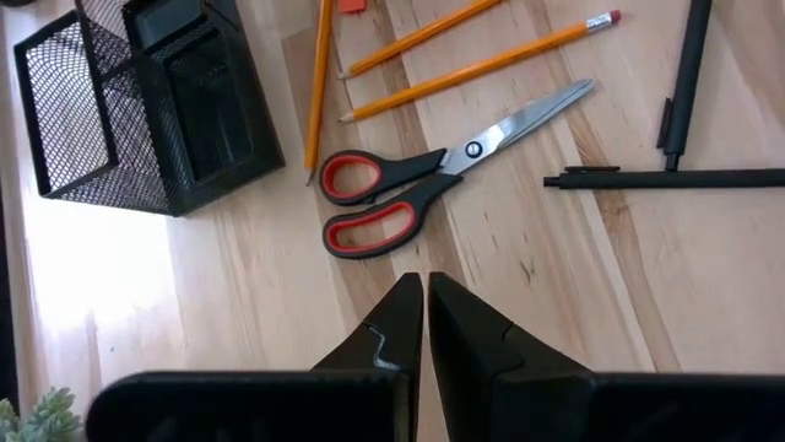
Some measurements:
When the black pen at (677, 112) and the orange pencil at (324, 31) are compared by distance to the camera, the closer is the black pen.
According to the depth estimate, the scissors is 25.7 cm from the camera.
